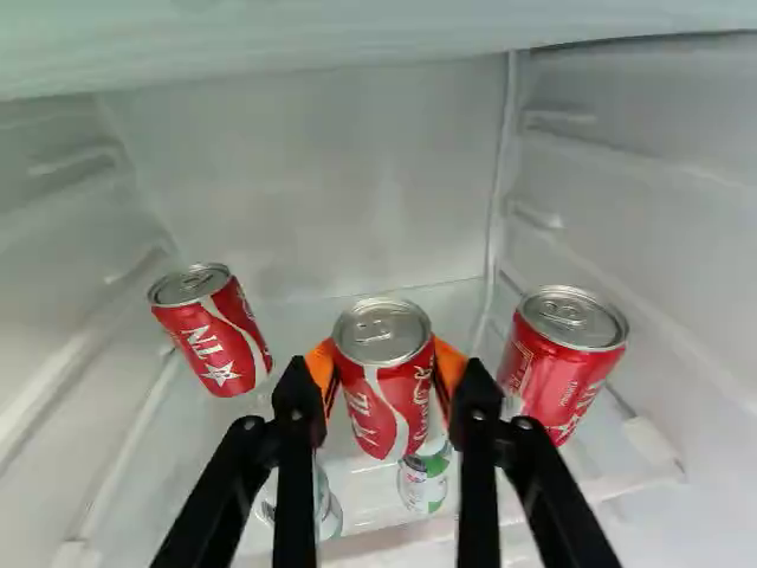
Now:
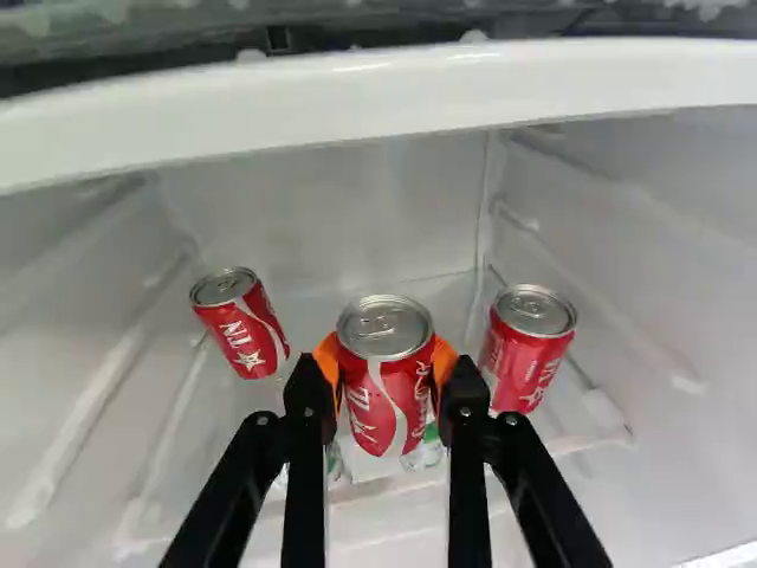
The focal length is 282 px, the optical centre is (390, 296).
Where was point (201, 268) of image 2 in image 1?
[179, 267]
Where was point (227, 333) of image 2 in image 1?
[192, 340]
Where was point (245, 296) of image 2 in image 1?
[215, 295]
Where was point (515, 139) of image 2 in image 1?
[533, 127]
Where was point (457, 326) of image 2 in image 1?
[464, 338]
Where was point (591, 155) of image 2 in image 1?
[632, 133]
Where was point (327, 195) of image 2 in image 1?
[321, 189]
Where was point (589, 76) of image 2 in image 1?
out of view
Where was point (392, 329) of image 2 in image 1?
[389, 333]
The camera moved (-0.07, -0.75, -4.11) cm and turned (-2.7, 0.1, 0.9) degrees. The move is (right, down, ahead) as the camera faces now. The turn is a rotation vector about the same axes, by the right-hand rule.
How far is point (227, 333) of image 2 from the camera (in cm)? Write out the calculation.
In image 1: (192, 340)
Lens distortion: small
With the camera's turn undone = (192, 340) rotated by (2.7, -0.1, -0.9) degrees = (193, 330)
Disparity in x = 193 - 227 = -34 px
Pixels from centre = 193 - 390 = -197 px
Depth = (focal length * move right - pixels from centre * move ahead) / disparity = (282 * (-0.07) - (-197) * (-4.11)) / (-34) = (-19.74 - 809.67) / (-34) = -829.41 / (-34) = 24.4 cm
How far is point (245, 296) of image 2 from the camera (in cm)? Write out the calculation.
In image 1: (215, 295)
Lens distortion: small
With the camera's turn undone = (215, 295) rotated by (2.7, -0.1, -0.9) degrees = (214, 284)
Disparity in x = 214 - 245 = -31 px
Pixels from centre = 214 - 390 = -176 px
Depth = (focal length * move right - pixels from centre * move ahead) / disparity = (282 * (-0.07) - (-176) * (-4.11)) / (-31) = (-19.74 - 723.36) / (-31) = -743.1 / (-31) = 24.0 cm
